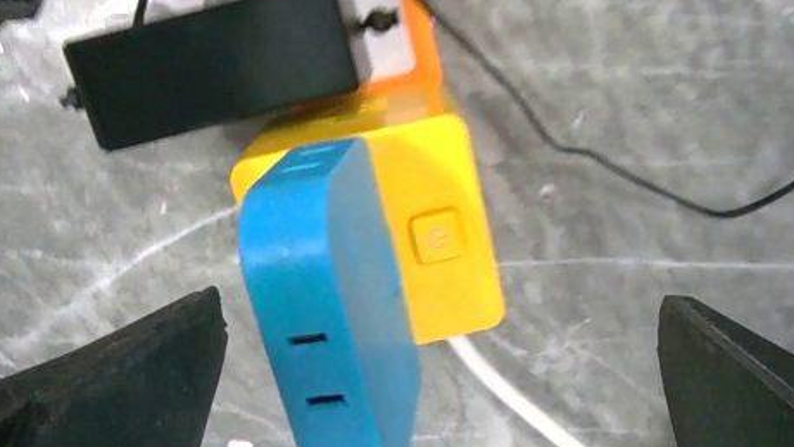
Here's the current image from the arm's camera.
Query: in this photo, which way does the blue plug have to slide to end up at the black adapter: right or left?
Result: left
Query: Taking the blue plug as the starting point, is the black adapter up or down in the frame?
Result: up
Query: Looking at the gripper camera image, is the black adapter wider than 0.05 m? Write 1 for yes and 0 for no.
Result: 0
